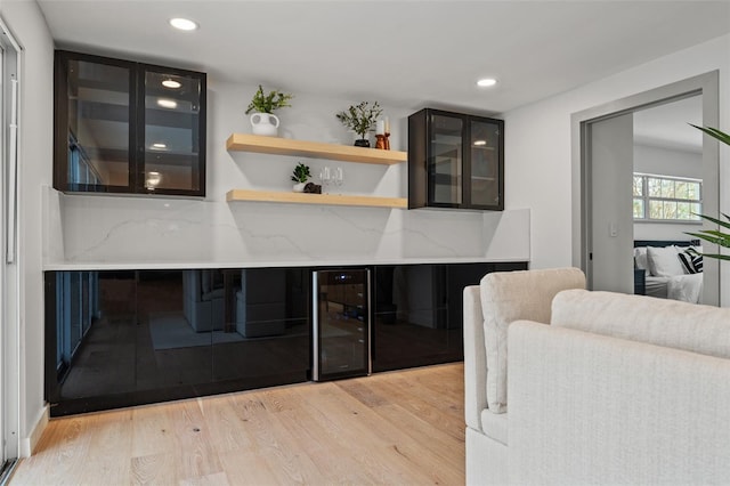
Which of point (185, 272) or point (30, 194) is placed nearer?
point (30, 194)

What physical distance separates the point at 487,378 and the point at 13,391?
6.96ft

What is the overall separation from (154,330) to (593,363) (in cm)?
263

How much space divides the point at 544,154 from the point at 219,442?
3.36 metres

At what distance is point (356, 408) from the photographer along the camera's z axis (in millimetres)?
2951

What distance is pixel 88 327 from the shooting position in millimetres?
2834

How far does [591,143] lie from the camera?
3.90 m

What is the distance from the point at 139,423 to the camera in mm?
2707

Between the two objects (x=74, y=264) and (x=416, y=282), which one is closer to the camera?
(x=74, y=264)

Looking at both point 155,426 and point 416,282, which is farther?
point 416,282

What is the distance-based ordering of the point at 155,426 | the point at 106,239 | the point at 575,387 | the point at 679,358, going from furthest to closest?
the point at 106,239 > the point at 155,426 > the point at 575,387 > the point at 679,358

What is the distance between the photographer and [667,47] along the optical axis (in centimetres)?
312

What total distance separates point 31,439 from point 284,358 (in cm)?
149

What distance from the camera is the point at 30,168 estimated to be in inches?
96.0

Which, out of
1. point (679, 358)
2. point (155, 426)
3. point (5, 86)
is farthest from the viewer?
point (155, 426)

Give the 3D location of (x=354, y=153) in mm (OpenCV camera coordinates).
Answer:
(-89, -733, 3988)

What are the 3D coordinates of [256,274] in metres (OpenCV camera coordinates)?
(-0.73, 0.21, 3.28)

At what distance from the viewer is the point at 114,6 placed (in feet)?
8.46

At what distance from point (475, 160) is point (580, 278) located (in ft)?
9.02

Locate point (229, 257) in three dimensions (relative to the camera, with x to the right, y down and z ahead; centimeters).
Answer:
(-106, 11, 381)

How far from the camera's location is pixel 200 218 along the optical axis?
371 cm

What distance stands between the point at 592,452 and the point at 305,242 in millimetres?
3144

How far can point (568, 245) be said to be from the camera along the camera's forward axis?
3953 mm
